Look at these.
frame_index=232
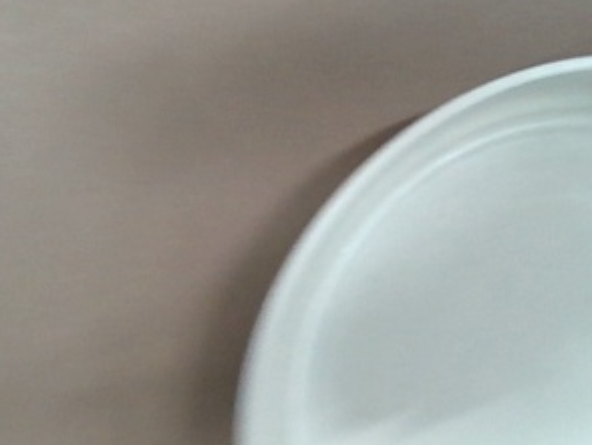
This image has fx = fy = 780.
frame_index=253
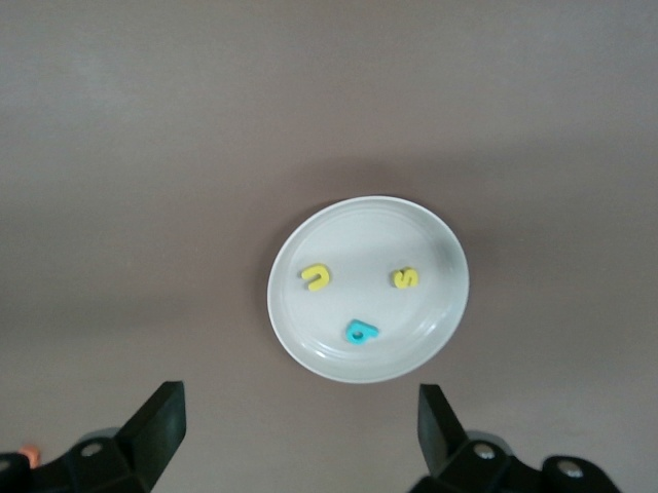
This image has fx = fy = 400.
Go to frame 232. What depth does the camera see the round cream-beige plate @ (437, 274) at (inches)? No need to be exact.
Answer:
9 inches
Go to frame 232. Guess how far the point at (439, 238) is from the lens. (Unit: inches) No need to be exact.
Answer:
9 inches
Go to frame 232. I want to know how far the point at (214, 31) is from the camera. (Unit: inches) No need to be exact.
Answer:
8 inches
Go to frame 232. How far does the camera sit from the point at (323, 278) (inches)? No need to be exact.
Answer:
8 inches
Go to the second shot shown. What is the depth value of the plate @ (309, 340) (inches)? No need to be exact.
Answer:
16 inches
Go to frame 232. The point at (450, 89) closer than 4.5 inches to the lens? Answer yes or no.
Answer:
no
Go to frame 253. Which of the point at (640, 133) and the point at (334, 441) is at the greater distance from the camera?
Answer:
the point at (334, 441)
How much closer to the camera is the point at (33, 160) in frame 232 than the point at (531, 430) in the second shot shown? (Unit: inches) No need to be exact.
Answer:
12 inches
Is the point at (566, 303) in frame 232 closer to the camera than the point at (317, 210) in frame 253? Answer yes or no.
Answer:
yes
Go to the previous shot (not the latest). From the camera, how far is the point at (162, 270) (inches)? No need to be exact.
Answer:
8 inches
